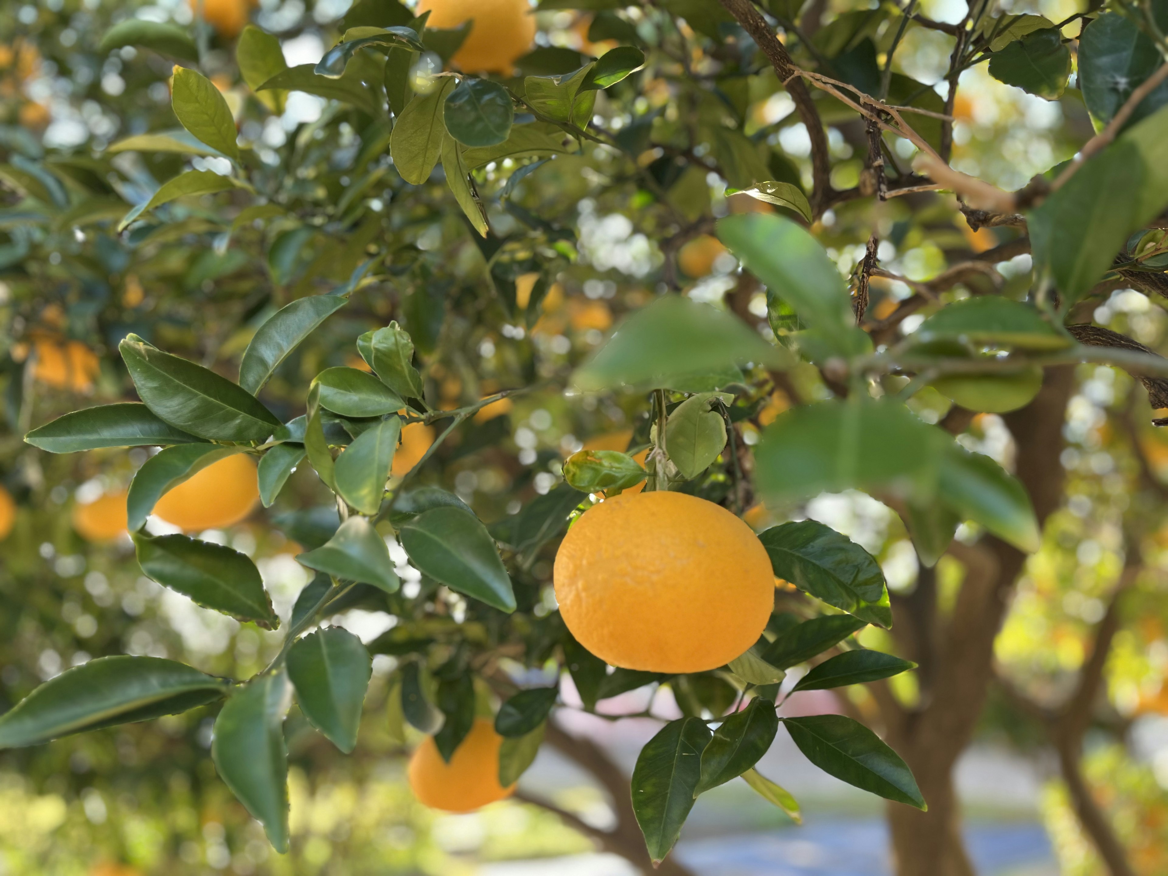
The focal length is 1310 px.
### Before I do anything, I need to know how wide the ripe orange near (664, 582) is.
7.2 cm.

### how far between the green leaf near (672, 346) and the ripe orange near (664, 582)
15.1 cm.

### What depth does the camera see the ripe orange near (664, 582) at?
42.3 cm.

